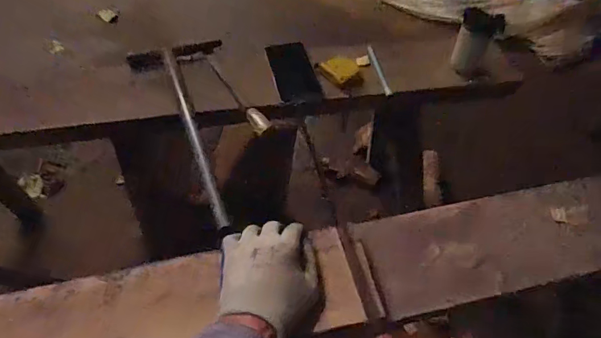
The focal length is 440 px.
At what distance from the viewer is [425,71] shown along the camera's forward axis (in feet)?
2.690

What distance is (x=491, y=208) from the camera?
1.972 feet

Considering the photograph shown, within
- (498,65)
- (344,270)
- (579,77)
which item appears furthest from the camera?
(498,65)

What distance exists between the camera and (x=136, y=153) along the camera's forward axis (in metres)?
0.734

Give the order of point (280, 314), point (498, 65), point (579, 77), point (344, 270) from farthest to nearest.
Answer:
point (498, 65), point (579, 77), point (344, 270), point (280, 314)

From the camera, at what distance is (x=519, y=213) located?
0.587 m

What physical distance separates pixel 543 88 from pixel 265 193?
50.1 cm

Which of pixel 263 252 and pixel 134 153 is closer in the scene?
pixel 263 252

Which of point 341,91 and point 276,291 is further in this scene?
point 341,91

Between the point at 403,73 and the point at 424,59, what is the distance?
44mm

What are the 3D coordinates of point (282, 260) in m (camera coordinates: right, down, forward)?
(-0.018, 0.091, 0.435)

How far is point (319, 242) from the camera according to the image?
1.708 ft

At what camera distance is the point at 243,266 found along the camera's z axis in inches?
17.71

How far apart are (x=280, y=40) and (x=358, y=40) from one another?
14.6cm

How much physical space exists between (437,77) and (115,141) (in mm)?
580

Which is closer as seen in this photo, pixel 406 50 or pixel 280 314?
pixel 280 314

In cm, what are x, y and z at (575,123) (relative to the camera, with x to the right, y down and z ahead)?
(44.8, -7.4, 71.1)

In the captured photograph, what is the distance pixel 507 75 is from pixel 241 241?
1.845 feet

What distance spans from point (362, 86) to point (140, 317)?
1.719 feet

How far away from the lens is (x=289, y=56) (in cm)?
78.9

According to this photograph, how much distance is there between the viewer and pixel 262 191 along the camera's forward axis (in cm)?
73.9

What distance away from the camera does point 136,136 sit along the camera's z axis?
2.384ft

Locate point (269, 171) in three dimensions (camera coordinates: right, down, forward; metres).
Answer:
(-0.053, 0.004, 0.743)
